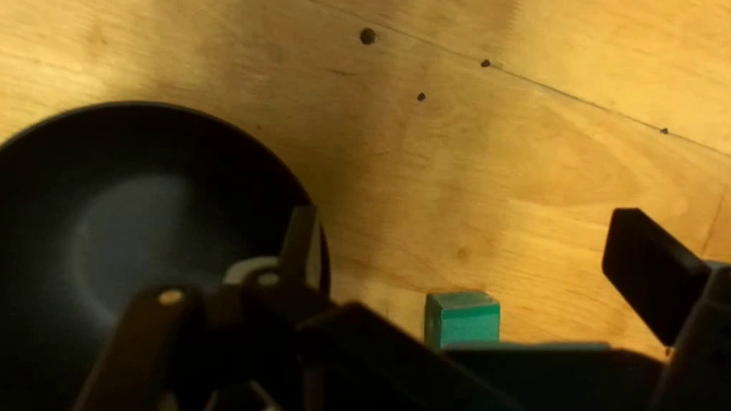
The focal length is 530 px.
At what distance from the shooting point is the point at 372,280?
0.336 m

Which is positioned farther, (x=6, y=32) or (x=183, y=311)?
(x=6, y=32)

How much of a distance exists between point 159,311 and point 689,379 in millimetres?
89

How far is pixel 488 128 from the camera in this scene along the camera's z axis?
1.127ft

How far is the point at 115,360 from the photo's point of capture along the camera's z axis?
8.9 cm

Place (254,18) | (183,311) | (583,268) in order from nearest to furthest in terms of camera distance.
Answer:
(183,311), (254,18), (583,268)

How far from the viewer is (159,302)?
0.340ft

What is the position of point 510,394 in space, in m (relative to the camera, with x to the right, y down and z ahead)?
(0.022, 0.029, 0.080)

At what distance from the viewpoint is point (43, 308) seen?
28.0 cm

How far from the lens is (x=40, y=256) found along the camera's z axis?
11.05 inches

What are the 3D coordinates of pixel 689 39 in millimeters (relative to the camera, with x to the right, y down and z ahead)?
(227, -117, 368)

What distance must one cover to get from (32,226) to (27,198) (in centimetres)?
1.7

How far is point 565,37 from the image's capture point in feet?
1.144

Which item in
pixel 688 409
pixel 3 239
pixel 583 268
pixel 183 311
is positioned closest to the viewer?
pixel 688 409

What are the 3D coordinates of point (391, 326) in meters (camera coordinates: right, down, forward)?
(0.004, 0.021, 0.091)

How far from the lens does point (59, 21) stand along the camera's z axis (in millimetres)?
289

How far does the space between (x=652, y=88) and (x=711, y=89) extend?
4.9cm

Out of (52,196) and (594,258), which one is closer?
(52,196)

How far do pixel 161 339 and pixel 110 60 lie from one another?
0.822 ft

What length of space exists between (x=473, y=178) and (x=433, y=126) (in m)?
0.043

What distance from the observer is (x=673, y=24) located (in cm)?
36.5

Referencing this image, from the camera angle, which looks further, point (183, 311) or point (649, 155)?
point (649, 155)

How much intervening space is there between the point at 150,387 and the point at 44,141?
0.216 metres
